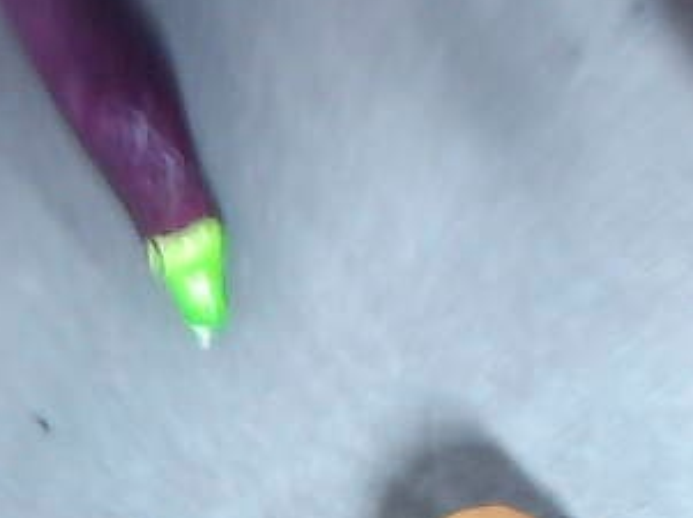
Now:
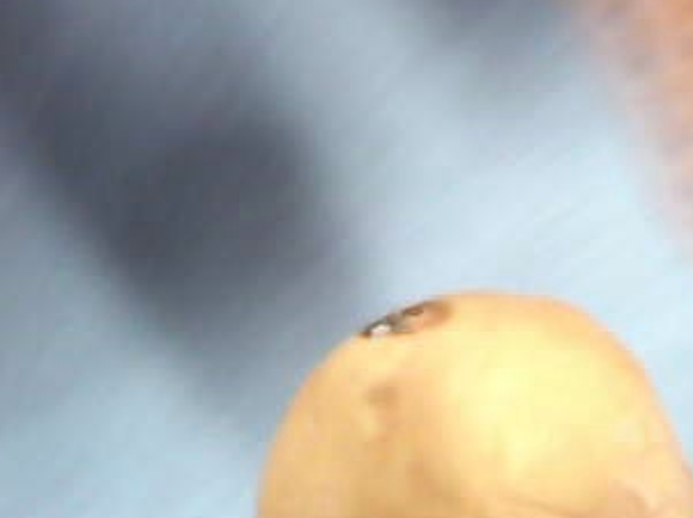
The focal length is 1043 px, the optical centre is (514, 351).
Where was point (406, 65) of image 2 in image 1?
out of view
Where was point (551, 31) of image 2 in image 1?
out of view
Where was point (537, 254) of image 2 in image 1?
out of view
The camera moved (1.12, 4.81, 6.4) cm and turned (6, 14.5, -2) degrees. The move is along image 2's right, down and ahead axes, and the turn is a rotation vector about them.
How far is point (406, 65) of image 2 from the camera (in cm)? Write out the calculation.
In image 1: out of view, so can't triangulate
Estimated depth ~ 28.4 cm
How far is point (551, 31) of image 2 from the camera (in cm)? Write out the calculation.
In image 1: out of view, so can't triangulate
Estimated depth ~ 30.2 cm
